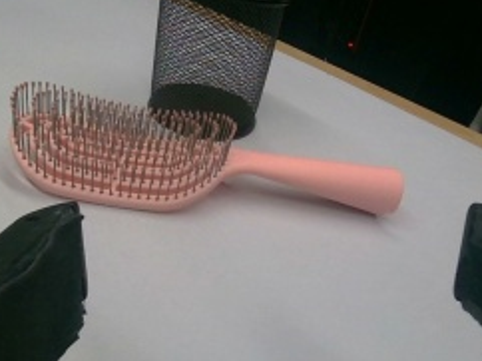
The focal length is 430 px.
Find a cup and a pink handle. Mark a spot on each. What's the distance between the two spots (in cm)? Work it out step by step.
Cup: pixel (222, 2), depth ≈ 25.2 cm
Pink handle: pixel (361, 186), depth ≈ 24.8 cm
Difference in the image plane ≈ 13.4 cm
Depth difference = 25.2 − 24.8 = 0.4 cm
Straight-line distance = √(difference in the image plane² + depth difference²) = √(13.4² + 0.4²) = 13.4 cm
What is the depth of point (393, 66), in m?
1.72
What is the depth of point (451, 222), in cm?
27.7
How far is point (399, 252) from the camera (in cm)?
24.2
